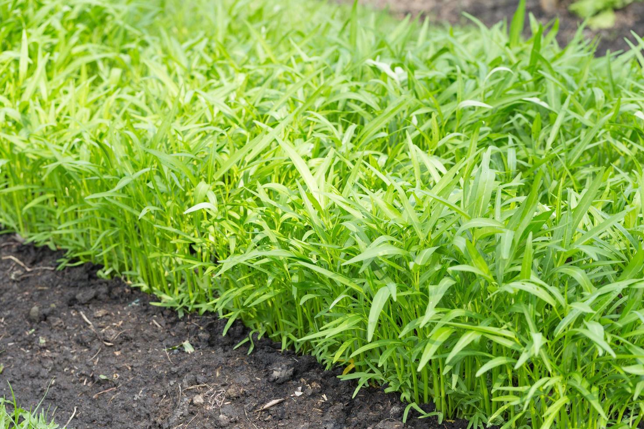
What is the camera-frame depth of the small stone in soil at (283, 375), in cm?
221.1
